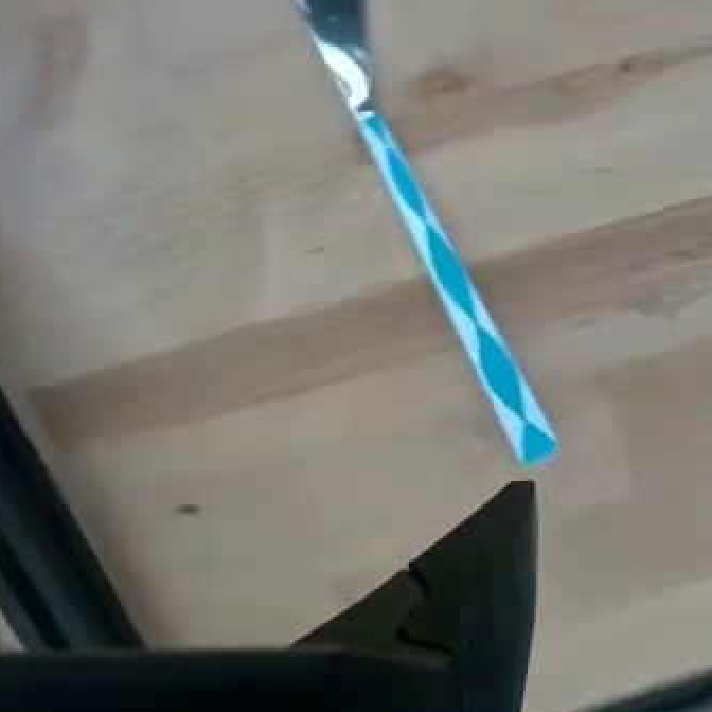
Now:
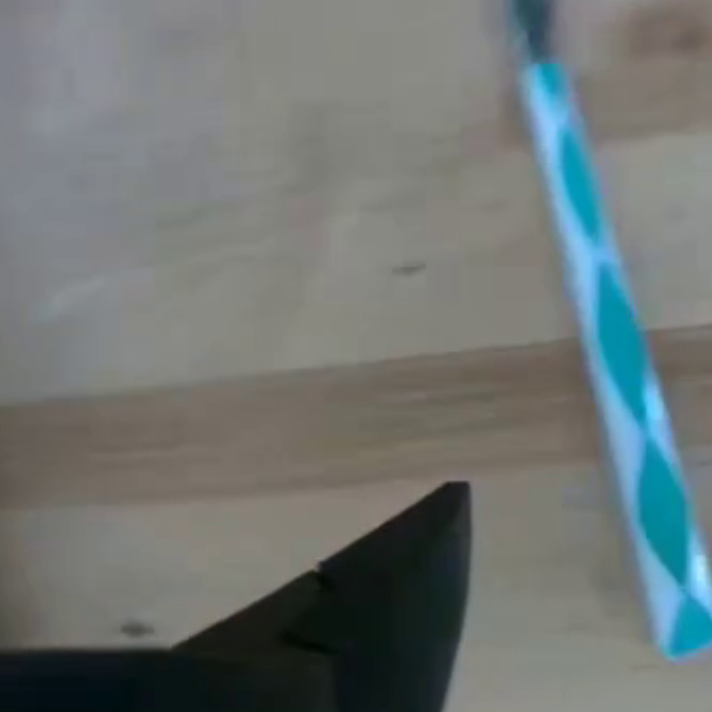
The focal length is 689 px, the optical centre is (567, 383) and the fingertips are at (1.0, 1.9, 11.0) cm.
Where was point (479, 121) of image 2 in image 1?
[338, 154]
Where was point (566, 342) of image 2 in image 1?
[419, 279]
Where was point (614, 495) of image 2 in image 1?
[471, 370]
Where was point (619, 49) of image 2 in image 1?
[413, 99]
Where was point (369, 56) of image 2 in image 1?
[264, 126]
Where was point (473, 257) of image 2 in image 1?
[351, 237]
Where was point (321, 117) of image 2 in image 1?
[241, 166]
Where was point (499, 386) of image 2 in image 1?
[384, 314]
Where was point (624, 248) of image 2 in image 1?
[441, 217]
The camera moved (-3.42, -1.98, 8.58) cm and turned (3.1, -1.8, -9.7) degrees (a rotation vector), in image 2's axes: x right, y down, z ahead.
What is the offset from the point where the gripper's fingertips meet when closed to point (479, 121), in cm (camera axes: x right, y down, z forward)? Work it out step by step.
Match in image 1: (338, 154)
Lens distortion: small
Without the rotation = (338, 154) rotated by (-3.1, 1.8, 9.7) degrees = (403, 164)
Shift in x = 403 − 479 = -76 px
Pixels from centre = 403 − 567 = -164 px
Depth = (focal length × move right − pixels from centre × move ahead) / shift = (689 × (-3.42) − (-164) × 8.58) / (-76) = (-2356.38 − (-1407.12)) / (-76) = -949.26 / (-76) = 12.5 cm
Right of the camera = (x − centre x) × depth / focal length = (479 − 567) × 12.5 / 689 = -1.6 cm
Down from the camera = (y − centre y) × depth / focal length = (121 − 383) × 12.5 / 689 = -4.8 cm
From the fingertips = (right, down, depth) − fingertips = (-1.6, -4.8, 12.5) − (1.0, 1.9, 11.0) = (-2.6, -6.7, 1.5) cm
Would closing now pinch that exact spot? no
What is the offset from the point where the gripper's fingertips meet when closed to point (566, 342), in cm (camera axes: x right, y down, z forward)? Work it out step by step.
Match in image 1: (419, 279)
Lens distortion: small
Without the rotation = (419, 279) rotated by (-3.1, 1.8, 9.7) degrees = (459, 296)
Shift in x = 459 − 566 = -107 px
Pixels from centre = 459 − 567 = -108 px
Depth = (focal length × move right − pixels from centre × move ahead) / shift = (689 × (-3.42) − (-108) × 8.58) / (-107) = (-2356.38 − (-926.64)) / (-107) = -1429.74 / (-107) = 13.4 cm
Right of the camera = (x − centre x) × depth / focal length = (566 − 567) × 13.4 / 689 = 0.0 cm
Down from the camera = (y − centre y) × depth / focal length = (342 − 383) × 13.4 / 689 = -0.8 cm
From the fingertips = (right, down, depth) − fingertips = (0.0, -0.8, 13.4) − (1.0, 1.9, 11.0) = (-1.0, -2.7, 2.4) cm
Would closing now pinch that exact spot? no
